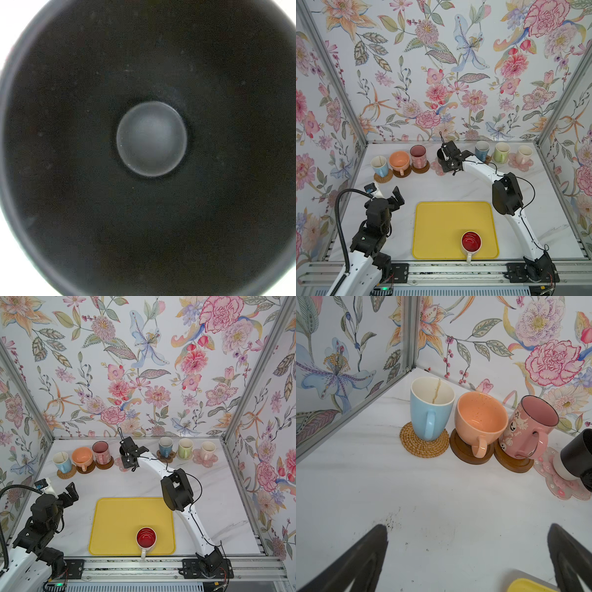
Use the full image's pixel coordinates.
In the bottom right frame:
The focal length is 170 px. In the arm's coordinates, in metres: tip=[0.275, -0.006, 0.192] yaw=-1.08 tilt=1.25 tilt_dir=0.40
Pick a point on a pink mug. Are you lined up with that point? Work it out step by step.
Pink mug: at (528, 429)
Spot straight below the gripper: (427, 581)
Error right in the image ≈ 0.154 m
Error up in the image ≈ 0.218 m
Image right, in the arm's axes = (cos(yaw), sin(yaw)) = (cos(-1.08), sin(-1.08)) = (0.471, -0.882)
Image up, in the arm's axes = (-sin(yaw), cos(yaw)) = (0.882, 0.471)
Move = error right × image right + error up × image up = 0.154 × (0.471, -0.882) + 0.218 × (0.882, 0.471) = (0.265, -0.033) m
Goal = tip + move = (0.275, -0.006) + (0.265, -0.033) = (0.540, -0.039) m
Length of the move = √(0.265² + (-0.033)²) = 0.267 m
Lined up (within 0.02 m)? 0.267 ≥ 0.02, so no
